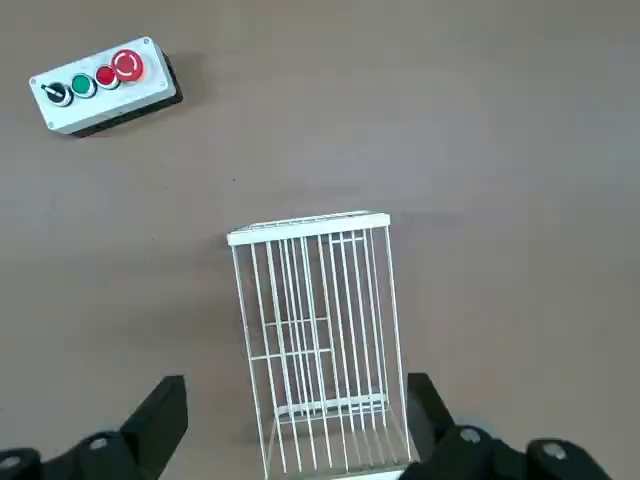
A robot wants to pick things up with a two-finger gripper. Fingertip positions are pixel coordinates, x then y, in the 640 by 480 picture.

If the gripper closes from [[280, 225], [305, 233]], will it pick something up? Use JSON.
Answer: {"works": false, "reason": "too_narrow"}

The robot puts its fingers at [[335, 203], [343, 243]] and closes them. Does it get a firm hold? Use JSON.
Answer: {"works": true}

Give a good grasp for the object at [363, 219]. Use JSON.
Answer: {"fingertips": [[307, 212], [311, 242]]}

